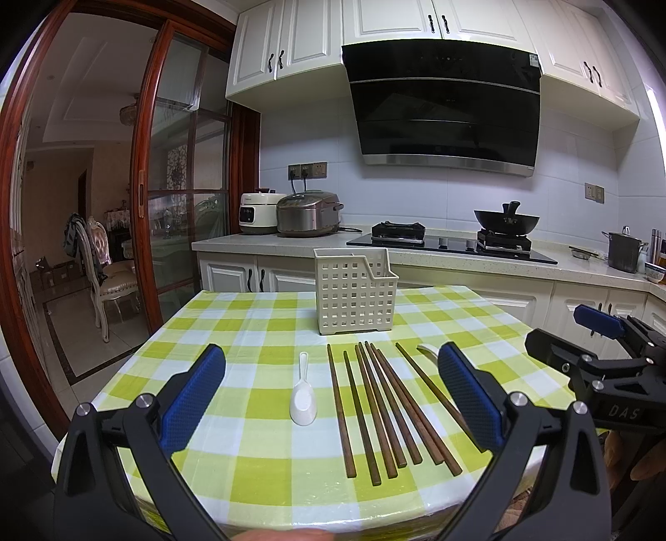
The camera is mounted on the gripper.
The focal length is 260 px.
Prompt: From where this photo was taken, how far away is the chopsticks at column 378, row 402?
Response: 28.8cm.

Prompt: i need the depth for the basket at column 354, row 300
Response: 45.5cm.

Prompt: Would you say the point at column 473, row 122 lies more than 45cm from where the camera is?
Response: Yep.

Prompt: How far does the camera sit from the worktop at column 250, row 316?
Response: 54.3cm.

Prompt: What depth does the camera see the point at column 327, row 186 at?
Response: 143.9cm.

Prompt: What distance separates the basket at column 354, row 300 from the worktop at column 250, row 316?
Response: 24.2cm.

